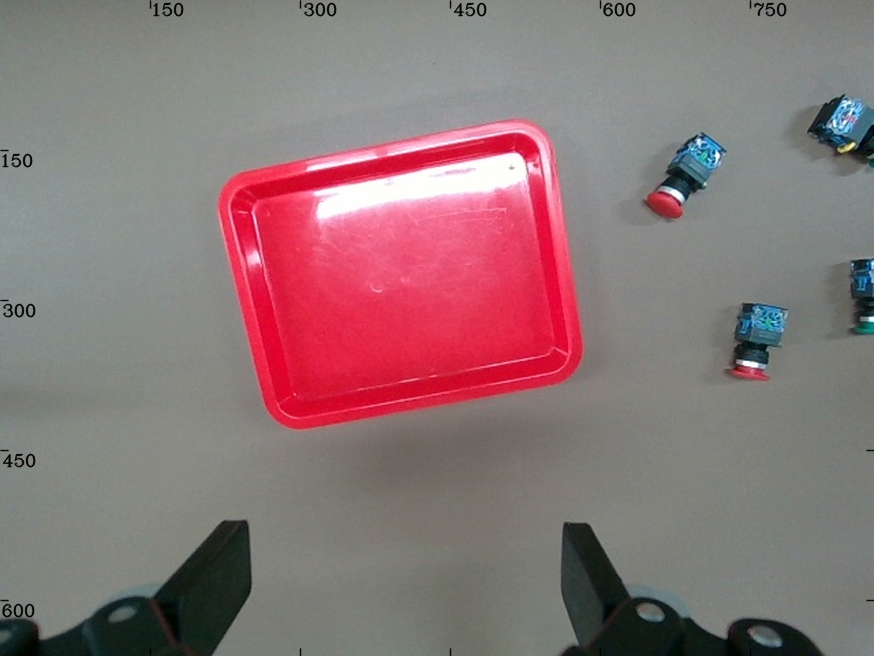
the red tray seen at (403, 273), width approx. 0.329 meters
